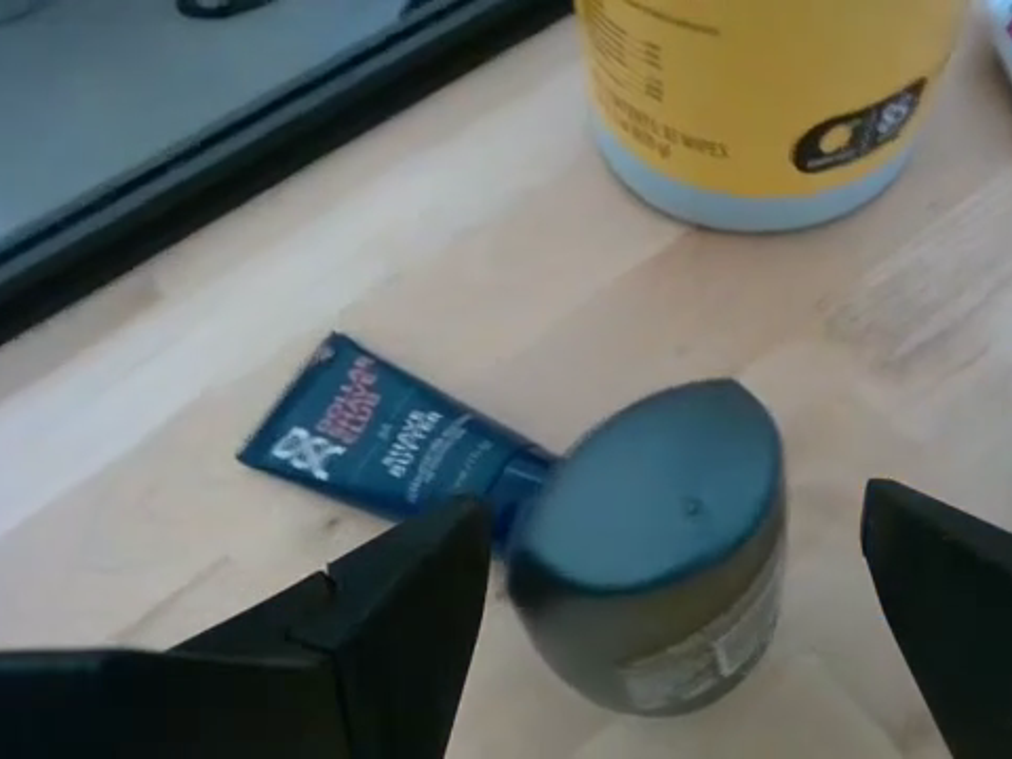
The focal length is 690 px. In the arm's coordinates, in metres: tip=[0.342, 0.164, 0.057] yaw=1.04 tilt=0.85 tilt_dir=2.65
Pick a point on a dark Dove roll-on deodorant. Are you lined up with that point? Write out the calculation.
Dark Dove roll-on deodorant: at (644, 555)
Where the gripper would land if it went straight down: (673, 506)
Error right in the picture: about -0.005 m
Error up in the picture: about -0.011 m
Picture right, in the arm's axes = (cos(yaw), sin(yaw)) = (cos(1.04), sin(1.04)) = (0.506, 0.862)
Picture up, in the arm's axes = (-sin(yaw), cos(yaw)) = (-0.862, 0.506)
Move = error right * picture right + error up * picture up = -0.005 * (0.506, 0.862) + (-0.011) * (-0.862, 0.506) = (0.007, -0.010) m
New position = tip + move = (0.342, 0.164) + (0.007, -0.010) = (0.349, 0.154) m
Length of the move = sqrt(0.007^2 + (-0.010)^2) = 0.012 m
Lined up (within 0.02 m)? 0.012 < 0.02, so yes
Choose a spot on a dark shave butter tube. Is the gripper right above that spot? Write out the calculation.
Dark shave butter tube: at (367, 435)
Where the gripper would land if it went straight down: (673, 506)
Error right in the picture: about -0.075 m
Error up in the picture: about 0.036 m
Picture right, in the arm's axes = (cos(yaw), sin(yaw)) = (cos(1.04), sin(1.04)) = (0.506, 0.862)
Picture up, in the arm's axes = (-sin(yaw), cos(yaw)) = (-0.862, 0.506)
Move = error right * picture right + error up * picture up = -0.075 * (0.506, 0.862) + 0.036 * (-0.862, 0.506) = (-0.069, -0.046) m
New position = tip + move = (0.342, 0.164) + (-0.069, -0.046) = (0.273, 0.118) m
Length of the move = sqrt((-0.069)^2 + (-0.046)^2) = 0.083 m
Lined up (within 0.02 m)? 0.083 >= 0.02, so no
